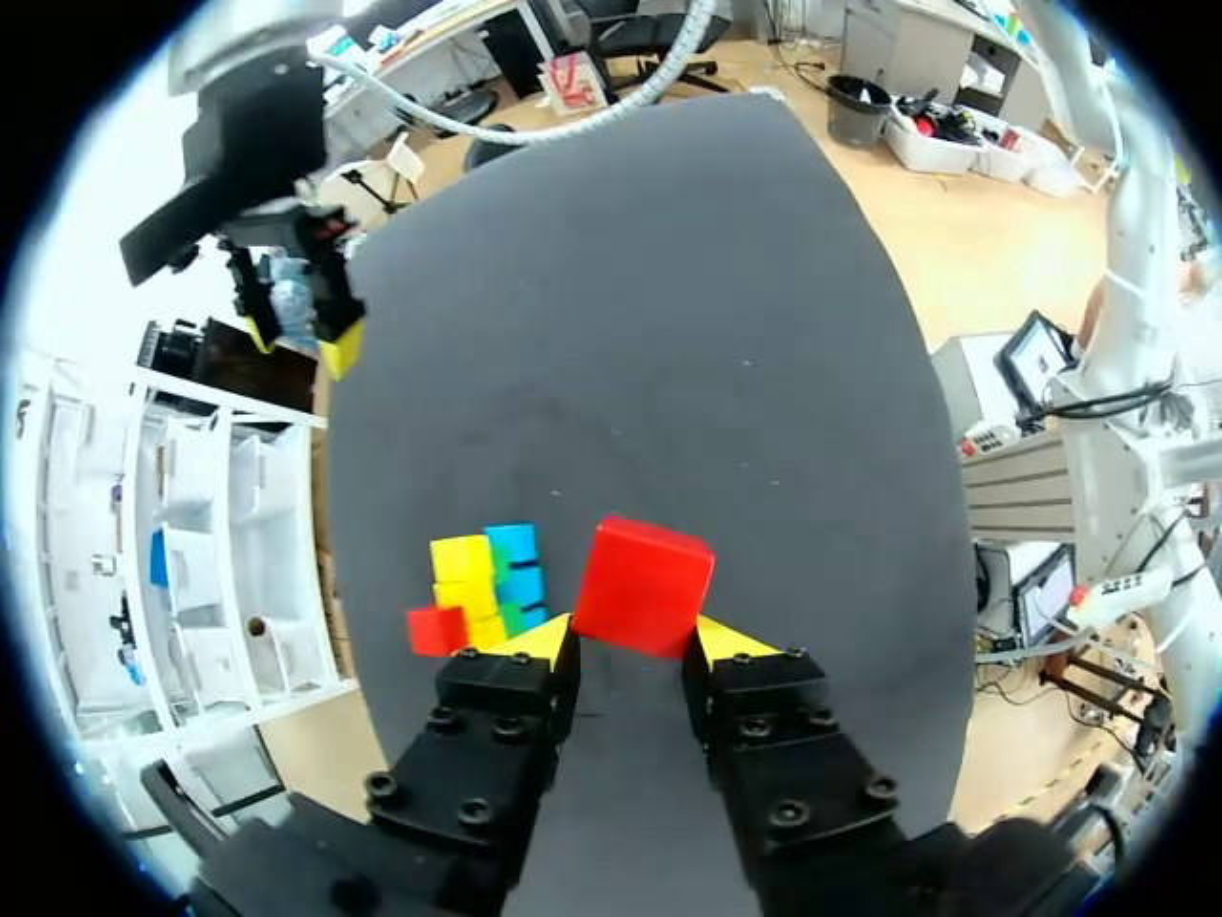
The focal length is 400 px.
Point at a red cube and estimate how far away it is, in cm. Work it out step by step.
Pixel: (646, 577)
Edge pixels: (585, 570), (702, 604)
Apparent span = √((702 − 585)² + (604 − 570)²) = 122 px
Physical span ≈ 3.1 cm
Distance from the camera = focal length × physical span ÷ apparent span = 400 × 3.1 ÷ 122 = 10.2 cm
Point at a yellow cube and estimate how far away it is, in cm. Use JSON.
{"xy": [461, 558], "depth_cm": 25.4}
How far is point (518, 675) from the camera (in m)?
0.076
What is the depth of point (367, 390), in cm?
41.2
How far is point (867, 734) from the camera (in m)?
0.249
